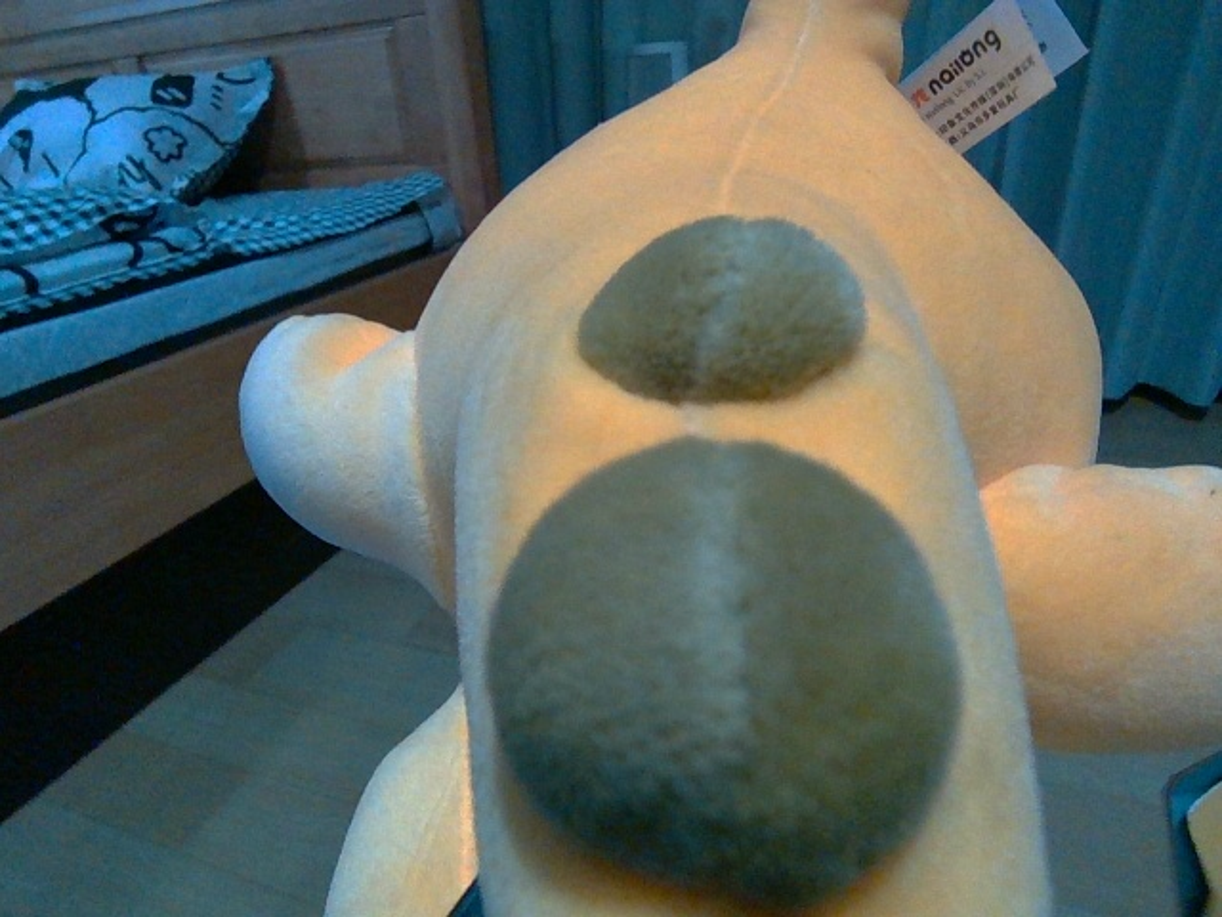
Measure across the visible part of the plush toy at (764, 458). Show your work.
True size ≈ 14.1 cm
Opposite edges: (252, 458), (1093, 458)
Size in pixels = 1093 − 252 = 841 px
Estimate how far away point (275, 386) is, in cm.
13.5
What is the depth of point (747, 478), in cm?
7.3
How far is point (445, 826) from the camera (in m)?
0.116
